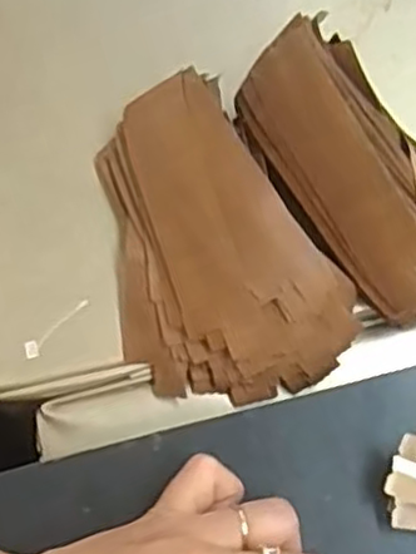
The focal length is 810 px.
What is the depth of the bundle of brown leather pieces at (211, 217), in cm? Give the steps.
Edge pixels: (125, 107), (312, 386)
True size ≈ 14.5 cm
Apparent size = sqrt((312 - 125)^2 + (386 - 107)^2) = 336 px
Distance = focal length * true size / apparent size = 810 * 14.5 / 336 = 35.0 cm
